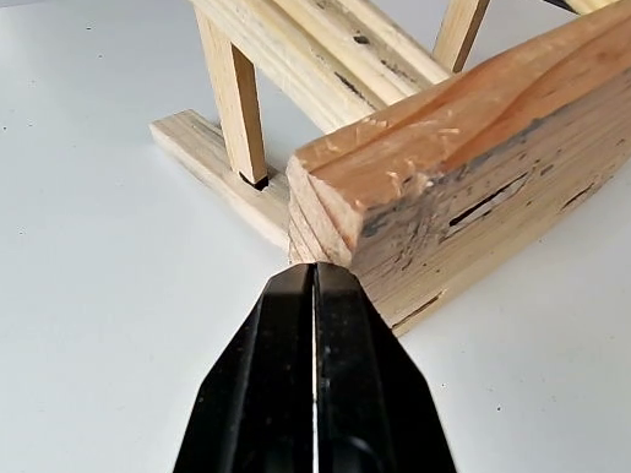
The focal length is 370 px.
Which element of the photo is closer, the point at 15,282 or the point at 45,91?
the point at 15,282

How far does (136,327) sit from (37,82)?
0.281 metres

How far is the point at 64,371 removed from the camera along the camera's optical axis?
16.7 cm

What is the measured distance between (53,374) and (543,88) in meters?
0.219

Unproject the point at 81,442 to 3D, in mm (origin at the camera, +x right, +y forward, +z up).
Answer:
(-97, 149, -86)

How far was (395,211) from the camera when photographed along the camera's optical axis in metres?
0.088

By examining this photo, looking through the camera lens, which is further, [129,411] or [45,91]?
[45,91]

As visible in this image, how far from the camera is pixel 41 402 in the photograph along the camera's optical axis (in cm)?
15.7

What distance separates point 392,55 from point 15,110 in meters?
0.318

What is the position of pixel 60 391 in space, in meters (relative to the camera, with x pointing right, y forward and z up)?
(-0.114, 0.161, -0.069)

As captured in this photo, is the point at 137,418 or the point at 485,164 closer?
the point at 485,164

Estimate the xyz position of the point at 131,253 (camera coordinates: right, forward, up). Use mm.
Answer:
(-108, 215, -10)

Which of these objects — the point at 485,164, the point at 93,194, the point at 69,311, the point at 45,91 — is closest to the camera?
the point at 485,164

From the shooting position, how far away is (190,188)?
25.6 centimetres

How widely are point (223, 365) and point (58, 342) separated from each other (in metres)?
0.156

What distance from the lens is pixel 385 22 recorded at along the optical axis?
0.141m

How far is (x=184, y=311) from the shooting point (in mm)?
193

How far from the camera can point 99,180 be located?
9.96 inches

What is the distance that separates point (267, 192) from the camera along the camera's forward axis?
9.38 inches

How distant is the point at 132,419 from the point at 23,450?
4.2 centimetres

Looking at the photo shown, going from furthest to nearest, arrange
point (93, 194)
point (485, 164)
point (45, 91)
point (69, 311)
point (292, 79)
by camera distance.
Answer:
point (45, 91)
point (93, 194)
point (69, 311)
point (292, 79)
point (485, 164)

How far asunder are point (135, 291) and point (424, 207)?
0.166 m

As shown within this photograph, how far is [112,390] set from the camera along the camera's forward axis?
0.537ft
